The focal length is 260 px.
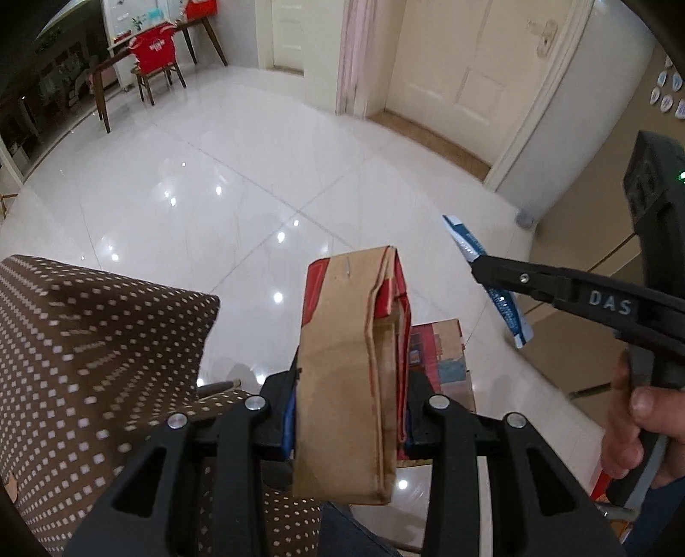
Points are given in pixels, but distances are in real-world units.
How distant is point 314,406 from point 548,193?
149.3cm

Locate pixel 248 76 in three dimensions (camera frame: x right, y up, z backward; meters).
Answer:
(-0.893, 1.923, -1.735)

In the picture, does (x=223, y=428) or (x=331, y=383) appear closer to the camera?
(x=223, y=428)

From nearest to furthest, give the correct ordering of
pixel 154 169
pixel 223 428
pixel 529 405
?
pixel 223 428, pixel 529 405, pixel 154 169

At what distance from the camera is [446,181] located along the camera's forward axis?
3.951ft

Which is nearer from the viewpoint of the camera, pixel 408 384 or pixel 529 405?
pixel 408 384

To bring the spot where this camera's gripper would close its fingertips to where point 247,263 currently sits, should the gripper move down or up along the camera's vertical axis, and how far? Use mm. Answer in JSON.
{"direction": "up", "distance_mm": 119}

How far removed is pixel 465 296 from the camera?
0.917 m

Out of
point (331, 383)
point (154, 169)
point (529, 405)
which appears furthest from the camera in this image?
point (154, 169)

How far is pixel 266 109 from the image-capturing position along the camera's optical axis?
1.413 meters

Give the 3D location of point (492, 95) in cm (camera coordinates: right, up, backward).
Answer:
(79.9, 104.4, -99.4)

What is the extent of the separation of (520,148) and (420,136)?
2.098 feet

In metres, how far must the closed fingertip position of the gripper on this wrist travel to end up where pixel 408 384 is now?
0.047

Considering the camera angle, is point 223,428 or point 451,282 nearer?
point 223,428

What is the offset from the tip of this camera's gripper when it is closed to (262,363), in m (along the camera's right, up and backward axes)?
(-0.254, -0.197, -0.623)

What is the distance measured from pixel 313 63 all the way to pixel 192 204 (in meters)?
1.085

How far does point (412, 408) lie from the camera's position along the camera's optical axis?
0.078 meters

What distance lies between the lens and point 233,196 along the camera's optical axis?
3.400 ft

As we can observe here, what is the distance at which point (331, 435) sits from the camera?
7.4 cm

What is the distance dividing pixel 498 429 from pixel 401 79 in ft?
5.904

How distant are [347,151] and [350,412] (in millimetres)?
1361

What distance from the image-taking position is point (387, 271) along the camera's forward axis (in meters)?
0.103

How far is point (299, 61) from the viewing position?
5.559ft

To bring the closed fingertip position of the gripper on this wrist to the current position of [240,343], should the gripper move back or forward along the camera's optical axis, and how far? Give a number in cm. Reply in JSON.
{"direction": "forward", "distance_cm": 64.1}

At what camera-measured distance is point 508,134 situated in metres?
1.112

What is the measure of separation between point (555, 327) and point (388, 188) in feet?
2.892

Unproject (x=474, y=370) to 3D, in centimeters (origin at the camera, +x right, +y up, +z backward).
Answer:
(43.7, -28.5, -79.8)
